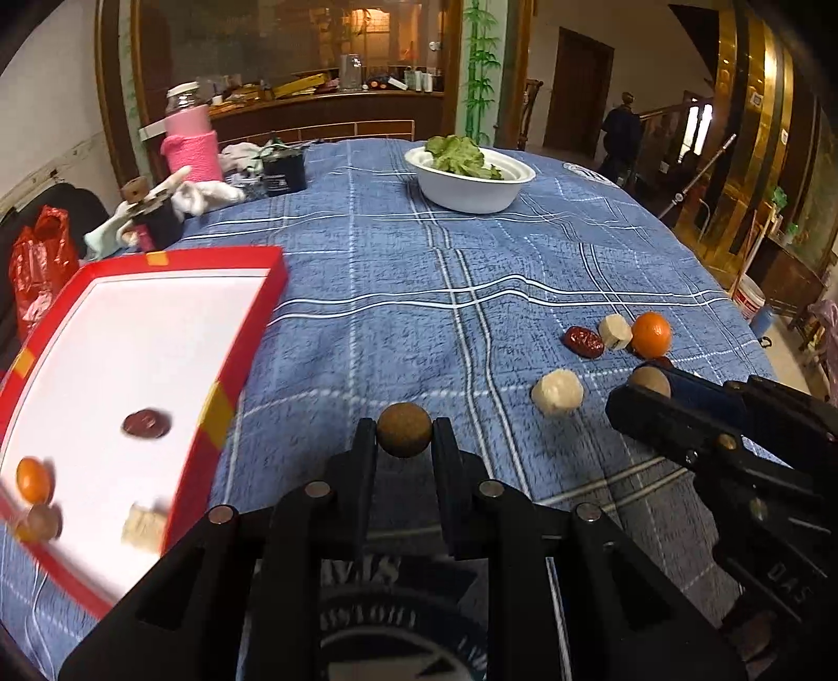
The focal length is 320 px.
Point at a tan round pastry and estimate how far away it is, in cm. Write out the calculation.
Pixel: (403, 434)
Endpoints: (376, 430), (431, 430)
Size in the image = 431 - 376 = 55 px
True size ≈ 2.0 cm
Distance from the camera = focal length × true size / size in the image = 320 × 2.0 / 55 = 11.6 cm
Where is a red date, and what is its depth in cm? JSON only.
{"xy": [580, 339], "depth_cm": 19.3}
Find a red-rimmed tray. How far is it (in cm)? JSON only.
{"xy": [164, 329], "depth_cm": 19.4}
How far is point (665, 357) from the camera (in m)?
0.180
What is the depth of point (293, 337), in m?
0.194
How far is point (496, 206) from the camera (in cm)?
32.1
